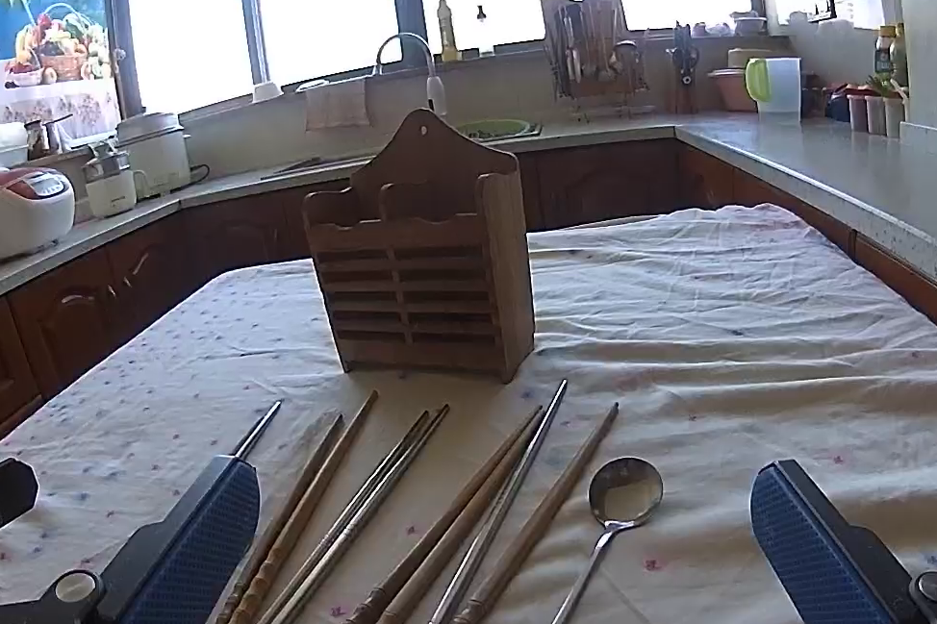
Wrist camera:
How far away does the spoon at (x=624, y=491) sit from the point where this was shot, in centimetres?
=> 25.6 cm
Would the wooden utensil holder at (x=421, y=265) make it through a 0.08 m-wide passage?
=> No
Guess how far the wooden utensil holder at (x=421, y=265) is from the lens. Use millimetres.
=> 394 mm
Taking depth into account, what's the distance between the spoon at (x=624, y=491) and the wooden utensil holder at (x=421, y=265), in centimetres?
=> 20.7 cm
